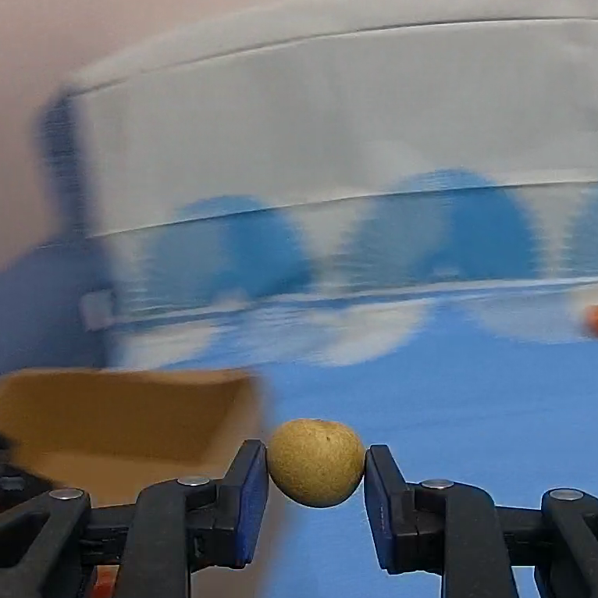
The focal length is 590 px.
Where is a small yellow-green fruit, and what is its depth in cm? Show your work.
Pixel: (315, 460)
Edge pixels: (315, 419), (315, 507)
Span in pixels = 507 - 419 = 88 px
Physical span ≈ 2.1 cm
Depth = focal length × physical span / span in pixels = 590 × 2.1 / 88 = 14.1 cm
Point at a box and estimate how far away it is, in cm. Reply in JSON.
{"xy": [103, 432], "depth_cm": 54.5}
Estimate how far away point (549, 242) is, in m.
0.727
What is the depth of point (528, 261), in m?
0.741
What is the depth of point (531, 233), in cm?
72.8
